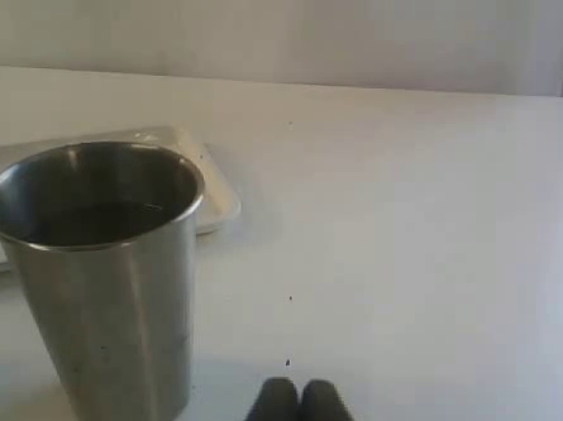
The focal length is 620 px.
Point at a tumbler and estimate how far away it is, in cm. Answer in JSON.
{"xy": [98, 285], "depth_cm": 23.5}
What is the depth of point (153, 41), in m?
0.705
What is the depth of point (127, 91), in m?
0.696
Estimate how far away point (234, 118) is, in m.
0.644
